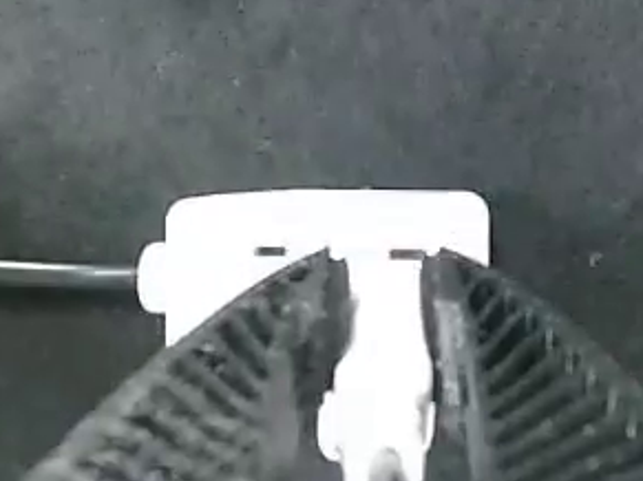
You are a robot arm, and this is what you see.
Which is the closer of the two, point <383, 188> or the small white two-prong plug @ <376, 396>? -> the small white two-prong plug @ <376, 396>
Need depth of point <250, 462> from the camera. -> around 3.8 inches
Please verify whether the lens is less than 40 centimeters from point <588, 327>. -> yes
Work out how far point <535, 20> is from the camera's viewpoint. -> around 6.4 inches
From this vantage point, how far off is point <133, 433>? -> around 4.0 inches
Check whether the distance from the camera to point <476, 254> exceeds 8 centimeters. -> yes
